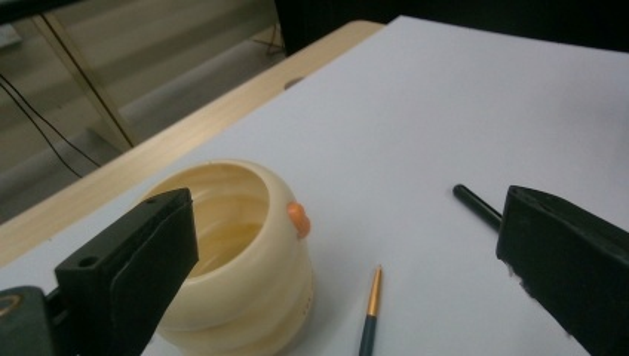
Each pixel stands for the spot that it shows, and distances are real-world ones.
The segment joining the spot at (287, 208) and the spot at (482, 156) has a length of 9.1 inches.
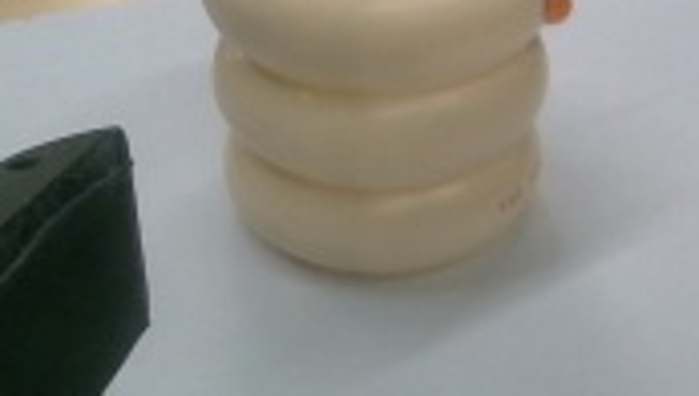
The segment joining the spot at (301, 389) and the spot at (337, 74) has a length of 3.3 inches.
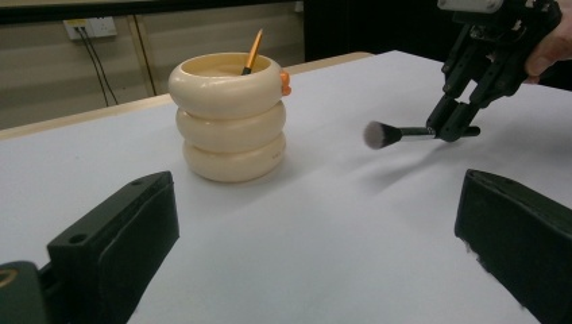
The segment joining the spot at (475, 280) and the spot at (151, 204) has a length of 8.3 inches.
